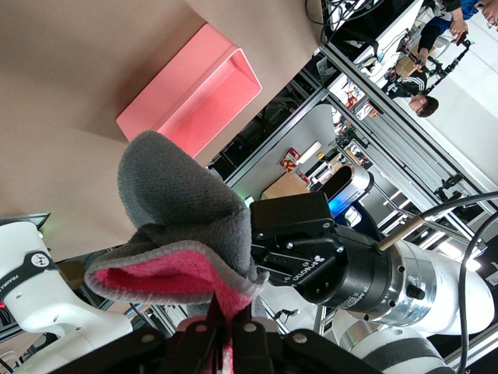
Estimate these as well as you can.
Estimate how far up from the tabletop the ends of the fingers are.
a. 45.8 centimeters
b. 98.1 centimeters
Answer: a
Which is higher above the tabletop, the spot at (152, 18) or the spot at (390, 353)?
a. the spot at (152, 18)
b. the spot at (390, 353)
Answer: b
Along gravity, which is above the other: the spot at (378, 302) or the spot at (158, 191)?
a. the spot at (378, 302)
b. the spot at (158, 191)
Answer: a
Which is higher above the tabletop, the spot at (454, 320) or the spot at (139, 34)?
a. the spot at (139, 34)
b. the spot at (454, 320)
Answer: b
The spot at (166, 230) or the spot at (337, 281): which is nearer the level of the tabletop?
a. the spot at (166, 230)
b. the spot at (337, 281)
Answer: a
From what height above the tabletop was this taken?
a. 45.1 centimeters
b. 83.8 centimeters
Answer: a
